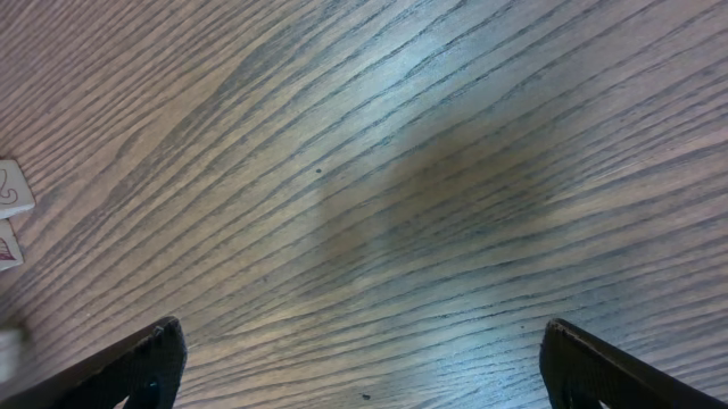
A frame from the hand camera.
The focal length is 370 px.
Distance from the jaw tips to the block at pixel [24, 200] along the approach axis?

12.1 cm

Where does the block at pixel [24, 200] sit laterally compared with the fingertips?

left by 19.7 cm

